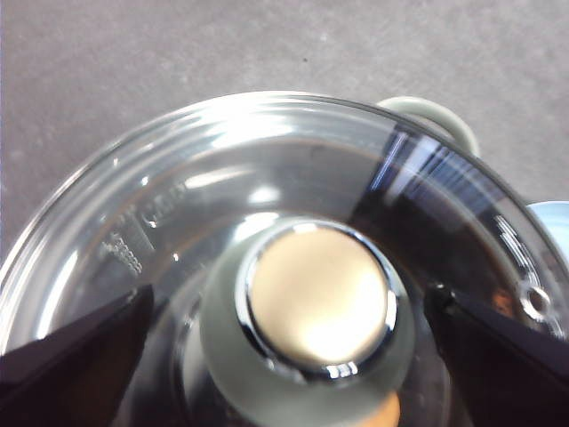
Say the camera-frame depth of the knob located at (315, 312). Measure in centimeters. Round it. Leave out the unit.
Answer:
11
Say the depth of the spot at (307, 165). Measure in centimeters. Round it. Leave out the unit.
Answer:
22
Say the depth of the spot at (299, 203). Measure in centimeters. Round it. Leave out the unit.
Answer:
24
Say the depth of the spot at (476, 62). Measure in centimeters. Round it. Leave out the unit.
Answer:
44
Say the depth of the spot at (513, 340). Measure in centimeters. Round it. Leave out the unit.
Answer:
9
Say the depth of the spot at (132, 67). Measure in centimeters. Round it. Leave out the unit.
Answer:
40
